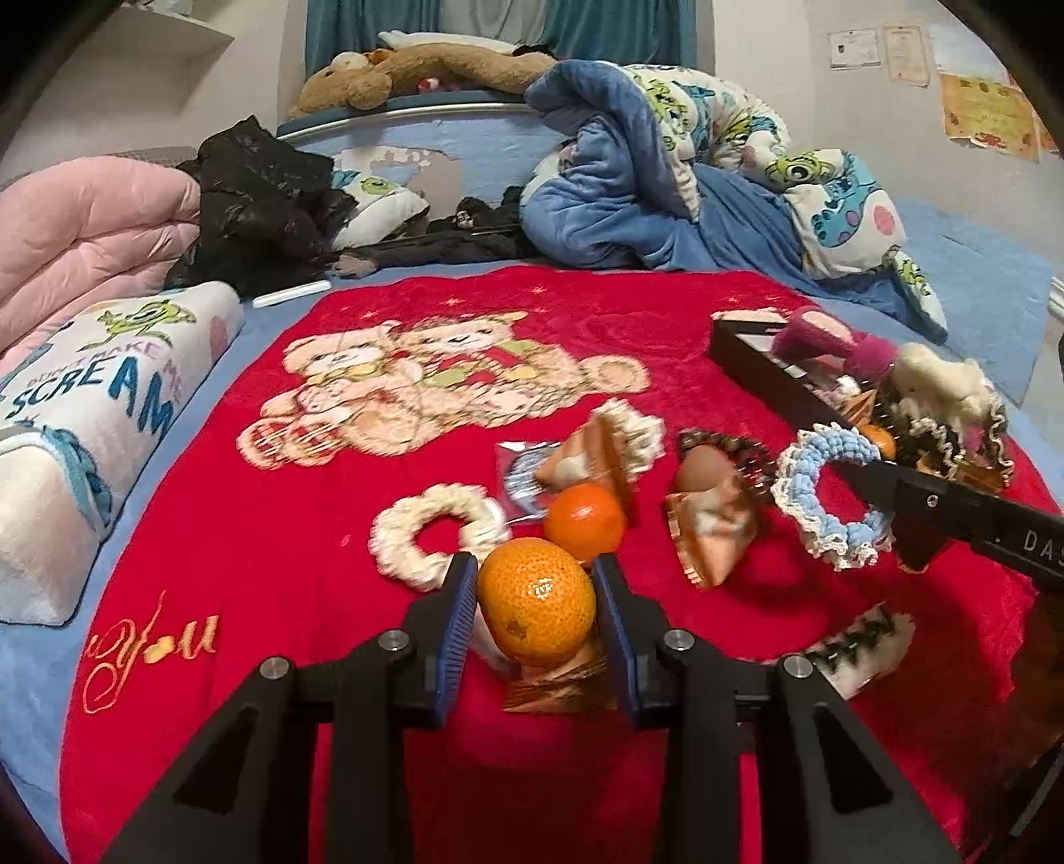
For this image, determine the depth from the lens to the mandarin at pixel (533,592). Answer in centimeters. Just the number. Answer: 10.1
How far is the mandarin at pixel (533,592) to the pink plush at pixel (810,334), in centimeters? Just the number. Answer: 39.1
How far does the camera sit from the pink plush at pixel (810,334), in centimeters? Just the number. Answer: 32.6
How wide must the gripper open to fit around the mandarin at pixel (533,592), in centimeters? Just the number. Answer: 3.1
